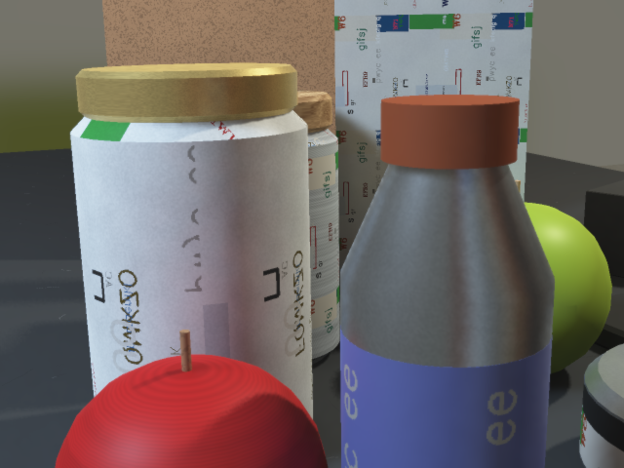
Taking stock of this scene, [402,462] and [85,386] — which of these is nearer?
[402,462]

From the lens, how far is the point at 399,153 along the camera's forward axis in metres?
0.169

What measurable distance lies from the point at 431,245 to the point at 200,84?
10.0cm

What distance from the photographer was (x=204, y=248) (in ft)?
0.792

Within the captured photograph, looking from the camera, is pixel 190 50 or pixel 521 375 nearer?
pixel 521 375

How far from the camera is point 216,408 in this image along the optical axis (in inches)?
7.30

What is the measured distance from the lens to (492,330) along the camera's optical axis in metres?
0.164

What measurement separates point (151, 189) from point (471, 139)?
0.357ft

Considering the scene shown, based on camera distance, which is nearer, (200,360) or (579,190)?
(200,360)

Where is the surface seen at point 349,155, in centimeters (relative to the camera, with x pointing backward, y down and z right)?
(-38.0, -3.7, 1.8)

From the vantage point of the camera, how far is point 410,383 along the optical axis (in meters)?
0.168

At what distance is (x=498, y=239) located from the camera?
0.166 meters

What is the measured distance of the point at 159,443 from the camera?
17.8 centimetres

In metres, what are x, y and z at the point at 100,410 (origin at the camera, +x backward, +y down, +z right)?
(-0.190, 0.042, -0.050)

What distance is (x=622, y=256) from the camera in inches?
18.84

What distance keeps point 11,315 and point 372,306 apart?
0.319 metres

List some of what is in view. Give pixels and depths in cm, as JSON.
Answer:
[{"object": "jar", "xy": [194, 216], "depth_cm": 23.9}]

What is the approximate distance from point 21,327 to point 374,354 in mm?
295
